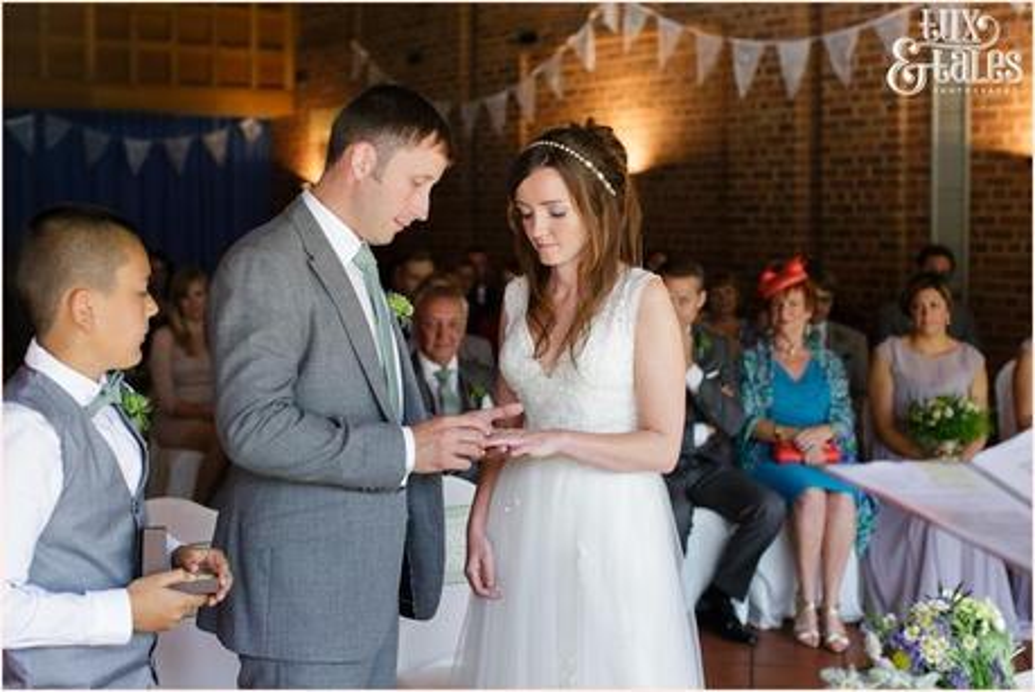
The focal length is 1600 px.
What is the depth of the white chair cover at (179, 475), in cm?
687.5
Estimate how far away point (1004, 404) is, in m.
6.840
